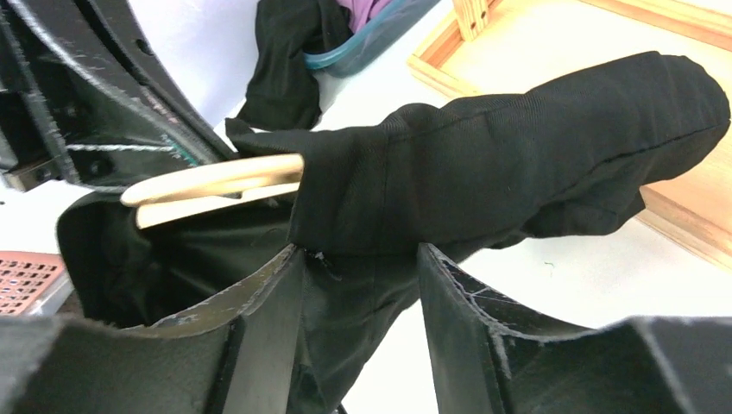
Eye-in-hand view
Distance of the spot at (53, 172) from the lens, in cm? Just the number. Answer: 18
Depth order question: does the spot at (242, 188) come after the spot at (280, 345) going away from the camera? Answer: yes
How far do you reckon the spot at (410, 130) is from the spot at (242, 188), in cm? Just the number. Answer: 7
